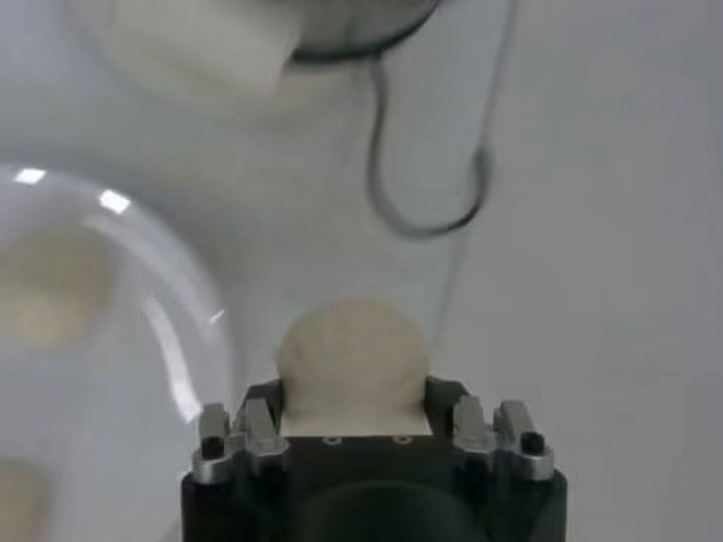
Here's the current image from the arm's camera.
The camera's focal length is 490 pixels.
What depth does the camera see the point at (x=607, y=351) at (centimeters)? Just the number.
46.1
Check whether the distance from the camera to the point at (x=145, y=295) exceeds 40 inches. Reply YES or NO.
NO
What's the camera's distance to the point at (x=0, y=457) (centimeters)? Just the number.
34.5
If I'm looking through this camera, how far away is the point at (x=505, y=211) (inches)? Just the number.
19.4
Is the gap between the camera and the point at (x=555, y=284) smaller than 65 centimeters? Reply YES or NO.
YES
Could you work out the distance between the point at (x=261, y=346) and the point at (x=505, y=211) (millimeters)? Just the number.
271
